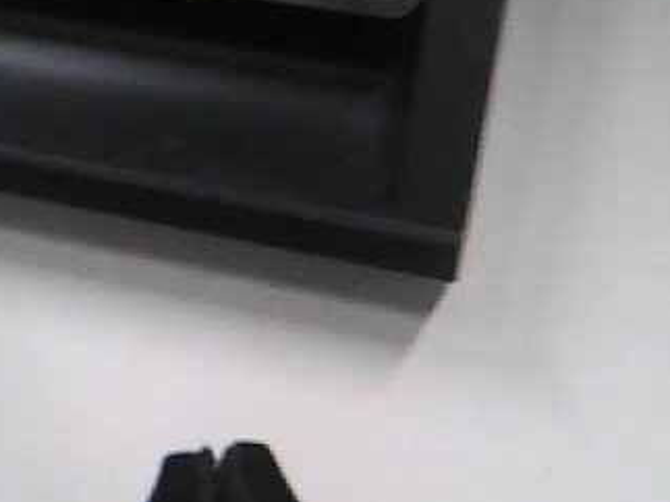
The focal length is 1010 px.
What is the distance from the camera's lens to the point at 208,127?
518 millimetres

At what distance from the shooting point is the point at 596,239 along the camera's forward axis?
558mm

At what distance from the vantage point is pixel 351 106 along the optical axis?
507mm

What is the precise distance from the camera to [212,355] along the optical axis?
1.882 ft

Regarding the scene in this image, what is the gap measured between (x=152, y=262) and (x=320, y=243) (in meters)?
0.12

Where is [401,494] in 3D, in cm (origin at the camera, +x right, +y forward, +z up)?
(3.6, 57.3, -13.5)

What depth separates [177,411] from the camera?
1.892 feet

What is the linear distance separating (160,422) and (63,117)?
183 mm

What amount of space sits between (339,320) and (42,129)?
19.2cm

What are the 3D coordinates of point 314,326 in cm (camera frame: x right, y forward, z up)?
(-1.2, 57.0, -4.2)

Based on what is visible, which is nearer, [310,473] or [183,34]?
[183,34]

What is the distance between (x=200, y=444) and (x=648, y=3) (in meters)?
0.34

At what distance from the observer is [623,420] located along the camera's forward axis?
0.56 metres

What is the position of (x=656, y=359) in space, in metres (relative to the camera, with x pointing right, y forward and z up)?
(0.168, 0.561, -0.057)

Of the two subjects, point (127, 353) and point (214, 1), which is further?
point (127, 353)

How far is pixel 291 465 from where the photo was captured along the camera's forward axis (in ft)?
1.89

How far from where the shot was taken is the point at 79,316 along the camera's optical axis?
577 millimetres

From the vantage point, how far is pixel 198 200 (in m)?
0.50

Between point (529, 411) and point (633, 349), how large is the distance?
6.3 cm

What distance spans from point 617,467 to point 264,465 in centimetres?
49.4
